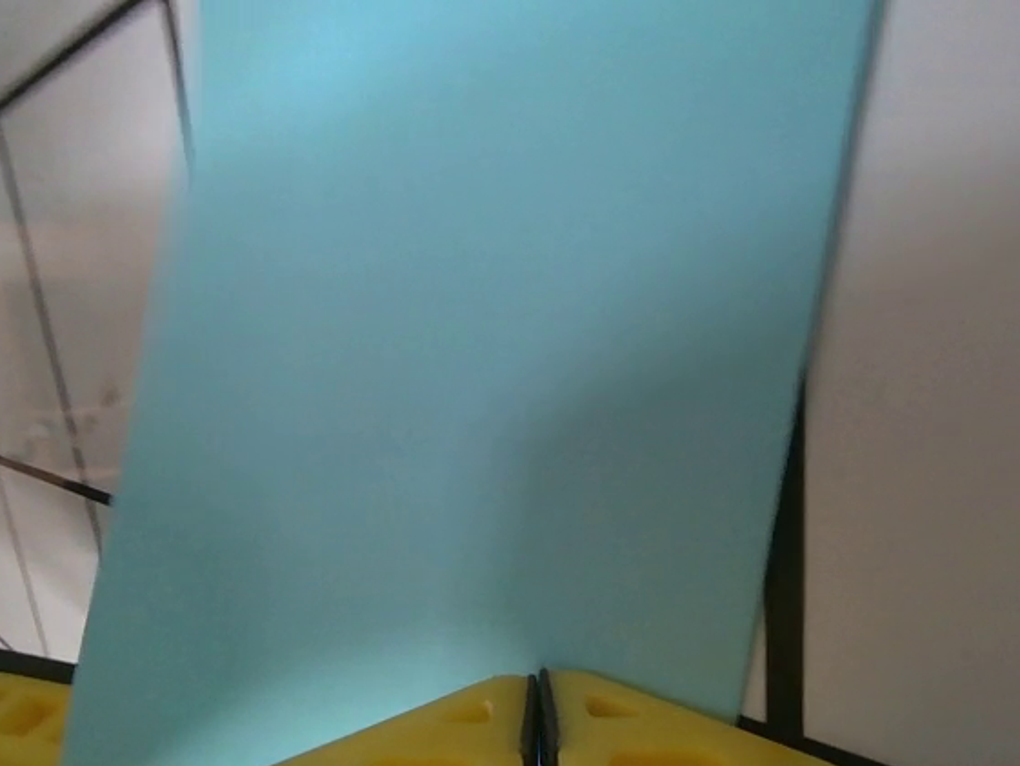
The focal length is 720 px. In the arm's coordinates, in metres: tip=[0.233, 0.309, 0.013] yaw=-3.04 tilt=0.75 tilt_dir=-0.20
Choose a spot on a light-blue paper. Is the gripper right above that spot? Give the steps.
Light-blue paper: pixel (491, 282)
Going straight down, the gripper lands at: (550, 702)
Offset right in the image ≈ -0.007 m
Offset up in the image ≈ 0.054 m
Image right, in the arm's axes = (cos(yaw), sin(yaw)) = (cos(-3.04), sin(-3.04)) = (-0.995, -0.101)
Image up, in the arm's axes = (-sin(yaw), cos(yaw)) = (0.101, -0.995)
Move = offset right × image right + offset up × image up = -0.007 × (-0.995, -0.101) + 0.054 × (0.101, -0.995) = (0.012, -0.053) m
Target = tip + move = (0.233, 0.309) + (0.012, -0.053) = (0.245, 0.256) m
Length of the move = √(0.012² + (-0.053)²) = 0.054 m
Lined up (within 0.02 m)? 0.054 ≥ 0.02, so no
